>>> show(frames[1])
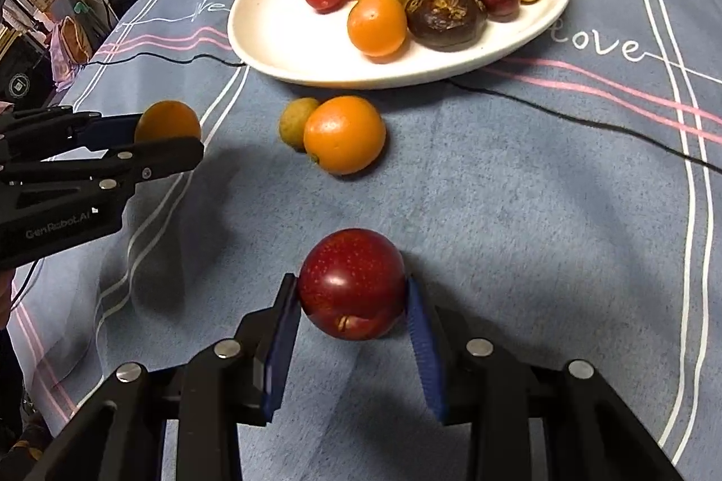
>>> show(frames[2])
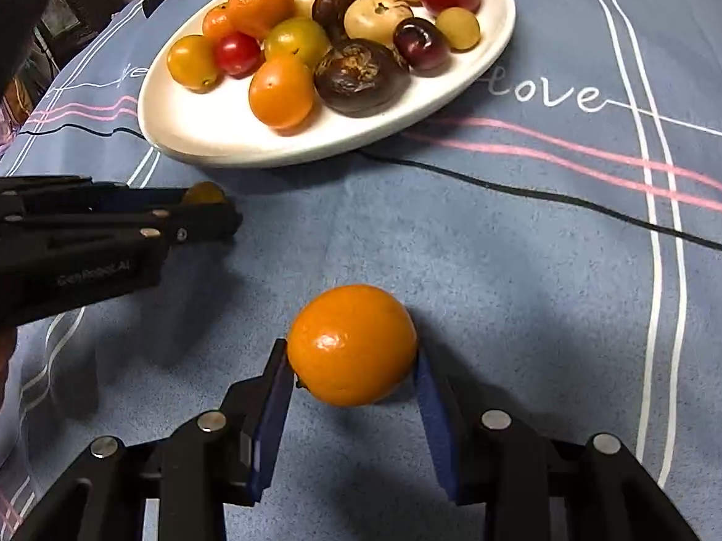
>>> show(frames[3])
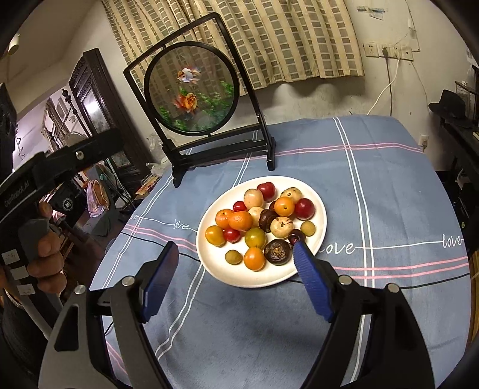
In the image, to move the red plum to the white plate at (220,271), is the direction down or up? Down
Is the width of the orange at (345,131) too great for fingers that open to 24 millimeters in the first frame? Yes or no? Yes
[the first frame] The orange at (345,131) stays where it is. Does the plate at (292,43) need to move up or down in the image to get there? Down
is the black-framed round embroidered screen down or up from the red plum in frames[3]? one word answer Up
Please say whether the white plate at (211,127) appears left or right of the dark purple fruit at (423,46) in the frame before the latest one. Left
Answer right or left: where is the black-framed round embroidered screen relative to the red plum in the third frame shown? Left
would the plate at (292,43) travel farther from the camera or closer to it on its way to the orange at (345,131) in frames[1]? Closer
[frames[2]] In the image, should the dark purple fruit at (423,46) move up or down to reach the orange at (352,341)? Down
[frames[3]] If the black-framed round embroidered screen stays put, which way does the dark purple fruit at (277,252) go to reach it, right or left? Left
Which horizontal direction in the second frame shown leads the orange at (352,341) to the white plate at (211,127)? Left
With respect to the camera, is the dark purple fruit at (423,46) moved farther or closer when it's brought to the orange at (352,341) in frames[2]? Closer
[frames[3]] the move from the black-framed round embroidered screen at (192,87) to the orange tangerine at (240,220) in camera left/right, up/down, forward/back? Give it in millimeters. 131 millimeters to the right, 346 millimeters down and 118 millimeters back
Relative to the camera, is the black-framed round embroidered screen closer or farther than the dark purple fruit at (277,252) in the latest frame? Farther
